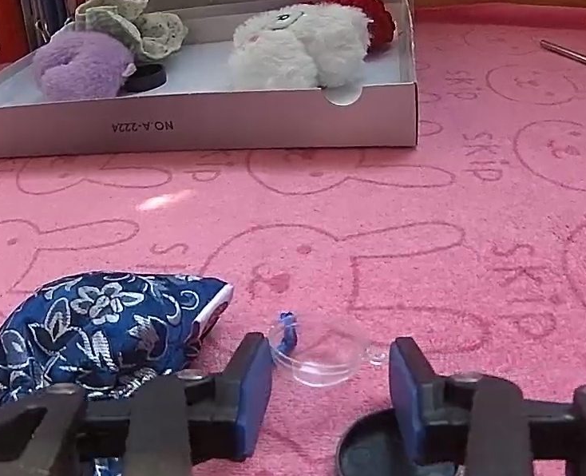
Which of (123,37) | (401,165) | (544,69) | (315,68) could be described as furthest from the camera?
(123,37)

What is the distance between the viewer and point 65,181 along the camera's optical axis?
30.7 centimetres

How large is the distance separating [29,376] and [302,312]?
0.10m

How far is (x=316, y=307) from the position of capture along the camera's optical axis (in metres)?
0.21

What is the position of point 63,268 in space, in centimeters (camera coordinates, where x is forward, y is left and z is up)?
(24.0, 9.8, -1.4)

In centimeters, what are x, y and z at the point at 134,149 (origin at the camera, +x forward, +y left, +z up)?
(32.4, 8.9, 4.9)

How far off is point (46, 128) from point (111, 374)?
0.726 feet

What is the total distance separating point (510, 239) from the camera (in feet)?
0.74

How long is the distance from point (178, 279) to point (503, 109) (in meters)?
0.23

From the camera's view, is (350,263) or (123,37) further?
(123,37)

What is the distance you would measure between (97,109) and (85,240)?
9.3 centimetres

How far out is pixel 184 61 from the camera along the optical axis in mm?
466

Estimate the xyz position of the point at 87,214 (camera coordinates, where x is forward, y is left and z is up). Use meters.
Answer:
(0.275, 0.099, 0.011)

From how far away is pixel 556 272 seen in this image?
207 millimetres

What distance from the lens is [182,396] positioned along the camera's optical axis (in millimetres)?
90

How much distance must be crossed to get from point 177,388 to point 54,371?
0.07 meters

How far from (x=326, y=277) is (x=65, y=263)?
113mm

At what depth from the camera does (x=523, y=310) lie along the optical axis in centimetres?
19.4

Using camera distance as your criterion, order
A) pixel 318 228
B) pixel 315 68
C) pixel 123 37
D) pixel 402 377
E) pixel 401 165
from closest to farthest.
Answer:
pixel 402 377, pixel 318 228, pixel 401 165, pixel 315 68, pixel 123 37

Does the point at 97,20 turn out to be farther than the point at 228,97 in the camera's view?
Yes

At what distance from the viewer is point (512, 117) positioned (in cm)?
32.1

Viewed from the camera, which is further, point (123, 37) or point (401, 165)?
point (123, 37)

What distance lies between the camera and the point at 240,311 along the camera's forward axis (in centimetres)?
20.8
